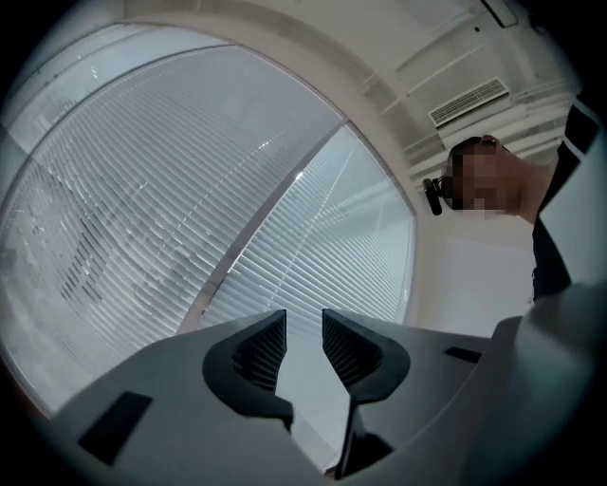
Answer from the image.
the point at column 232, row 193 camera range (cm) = 37.2
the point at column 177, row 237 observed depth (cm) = 29.0
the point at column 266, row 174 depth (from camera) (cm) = 43.1
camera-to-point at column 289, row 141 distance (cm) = 49.7
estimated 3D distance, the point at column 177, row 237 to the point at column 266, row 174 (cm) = 31.9
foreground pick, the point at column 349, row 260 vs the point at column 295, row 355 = point at column 295, row 355
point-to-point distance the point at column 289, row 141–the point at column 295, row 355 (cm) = 77.5
